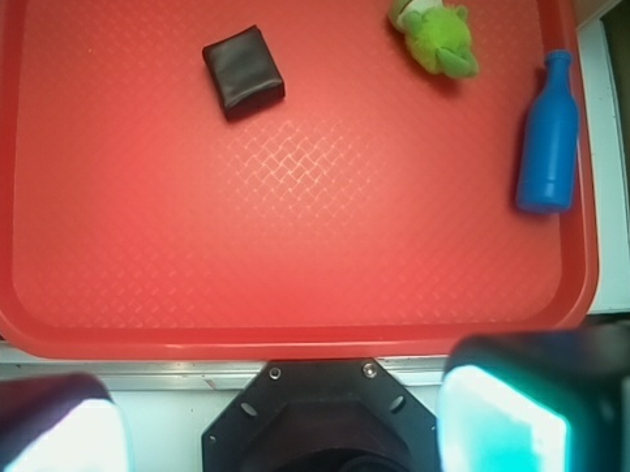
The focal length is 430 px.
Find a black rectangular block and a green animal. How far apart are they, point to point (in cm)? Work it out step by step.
Black rectangular block: at (241, 71), depth: about 29.9 cm
Green animal: at (433, 28), depth: about 29.3 cm
Offset in the image plane: about 13.7 cm
Depth offset = 29.9 - 29.3 = 0.6 cm
Total distance = sqrt(offset in the image plane^2 + depth offset^2) = sqrt(13.7^2 + 0.6^2) = 13.7 cm
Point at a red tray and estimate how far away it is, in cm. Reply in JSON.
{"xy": [285, 334], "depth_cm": 29.9}
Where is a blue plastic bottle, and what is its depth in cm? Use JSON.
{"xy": [547, 138], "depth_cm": 29.4}
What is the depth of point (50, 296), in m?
0.306
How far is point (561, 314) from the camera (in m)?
0.299
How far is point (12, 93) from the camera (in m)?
0.311
